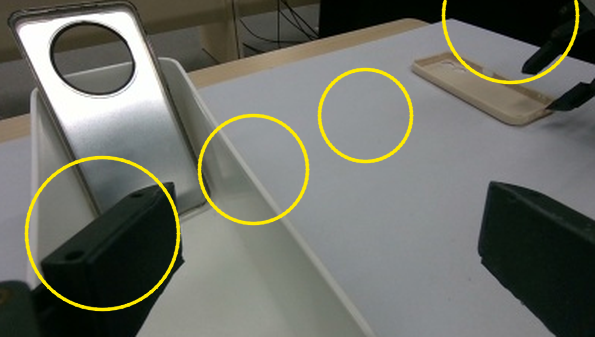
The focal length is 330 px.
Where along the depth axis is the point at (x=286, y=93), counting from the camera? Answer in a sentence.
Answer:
The depth of the point at (x=286, y=93) is 413 mm.
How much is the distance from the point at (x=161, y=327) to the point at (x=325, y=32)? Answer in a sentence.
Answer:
Measured in 3D, the distance from the point at (x=161, y=327) to the point at (x=325, y=32) is 1586 mm.
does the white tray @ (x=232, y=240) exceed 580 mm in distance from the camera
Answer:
nope
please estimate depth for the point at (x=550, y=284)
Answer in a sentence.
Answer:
The scene depth at the point at (x=550, y=284) is 72 mm.
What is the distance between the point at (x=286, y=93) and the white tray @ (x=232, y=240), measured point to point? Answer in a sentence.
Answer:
Going straight from the point at (x=286, y=93) to the white tray @ (x=232, y=240) covers 227 mm.
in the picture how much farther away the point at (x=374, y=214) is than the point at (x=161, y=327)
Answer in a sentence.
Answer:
Behind the point at (x=161, y=327), at a greater camera distance, sits the point at (x=374, y=214), by 66 mm.
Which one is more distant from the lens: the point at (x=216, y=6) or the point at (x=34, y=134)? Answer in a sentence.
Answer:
Out of the point at (x=216, y=6) and the point at (x=34, y=134), the one further from the camera is the point at (x=216, y=6).
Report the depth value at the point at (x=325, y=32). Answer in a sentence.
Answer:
The image puts the point at (x=325, y=32) at a depth of 1579 mm.
